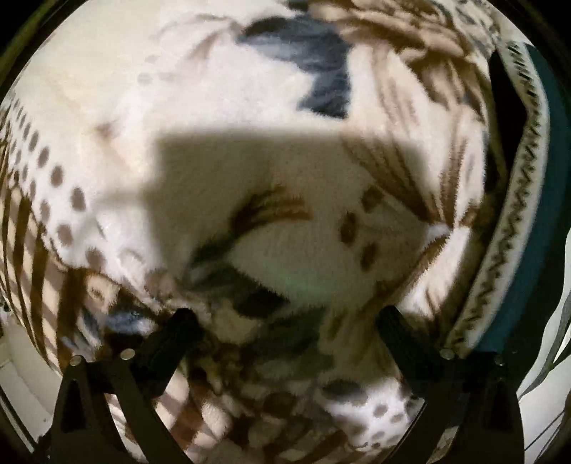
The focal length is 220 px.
Input: depth from camera for pixel (430, 204)
Tell me briefly.
Output: About 8.0 cm from the camera.
Input: How far into the scene is pixel (399, 119), counting from the camera? Tell me briefly.
Output: Pixel (399, 119) sits about 6.9 cm away.
Input: How far off is pixel (439, 219) from pixel (397, 98)? Tell me briefly.
Output: About 5.5 cm apart.
Input: What's the 3D distance pixel (430, 204) to pixel (400, 117)? Tell me briefly.
Output: My estimate is 3.8 cm.
Input: Calculate the distance from pixel (363, 147) to pixel (423, 105). Tell me briefly.
Output: Roughly 4.1 cm.
Input: How far away does pixel (397, 98) sit from the point where this was shot? Tell me briefly.
Output: Maybe 6.7 cm.
Input: camera to pixel (400, 117) distance pls
Tell me briefly.
Output: I'd estimate 6.9 cm.
